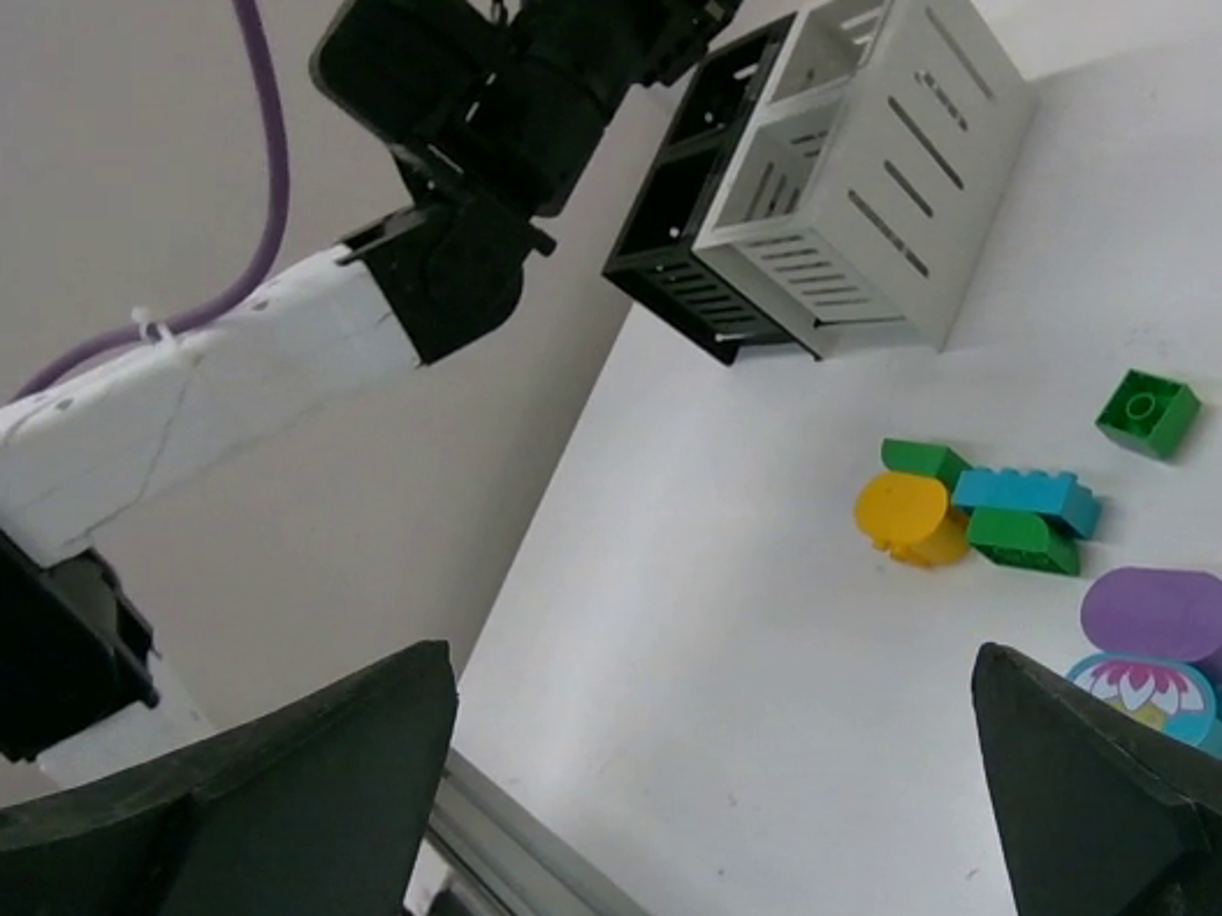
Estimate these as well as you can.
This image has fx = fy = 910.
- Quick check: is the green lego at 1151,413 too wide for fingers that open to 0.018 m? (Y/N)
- Y
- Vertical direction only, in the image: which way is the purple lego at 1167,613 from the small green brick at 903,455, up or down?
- Down
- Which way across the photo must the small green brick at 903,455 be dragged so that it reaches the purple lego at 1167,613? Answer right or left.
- Right
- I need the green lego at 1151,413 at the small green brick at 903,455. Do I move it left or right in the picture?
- Left
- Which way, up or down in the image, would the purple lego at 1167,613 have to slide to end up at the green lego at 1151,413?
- Up
